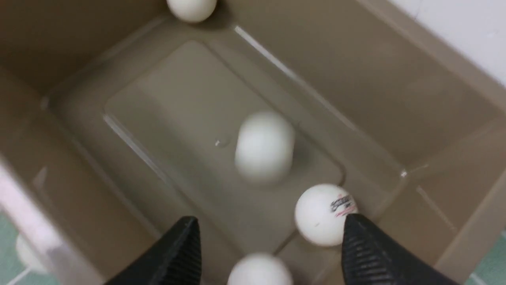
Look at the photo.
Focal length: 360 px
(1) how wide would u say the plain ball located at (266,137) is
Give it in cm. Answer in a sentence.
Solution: The true width of the plain ball located at (266,137) is 4 centimetres.
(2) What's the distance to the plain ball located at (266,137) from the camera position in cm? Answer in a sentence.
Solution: The plain ball located at (266,137) sits 23 centimetres from the camera.
